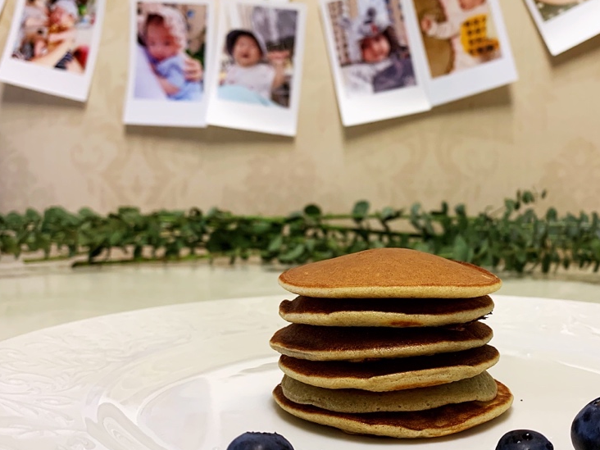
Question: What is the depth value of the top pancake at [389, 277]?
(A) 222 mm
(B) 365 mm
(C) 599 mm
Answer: (B)

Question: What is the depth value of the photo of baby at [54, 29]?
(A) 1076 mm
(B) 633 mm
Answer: (B)

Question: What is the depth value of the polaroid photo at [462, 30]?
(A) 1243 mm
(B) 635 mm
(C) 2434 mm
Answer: (B)

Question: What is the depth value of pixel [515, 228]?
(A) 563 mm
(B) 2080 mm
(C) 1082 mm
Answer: (A)

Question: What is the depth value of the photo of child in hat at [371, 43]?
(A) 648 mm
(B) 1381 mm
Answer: (A)

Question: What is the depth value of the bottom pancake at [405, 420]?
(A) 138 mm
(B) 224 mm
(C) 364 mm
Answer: (C)

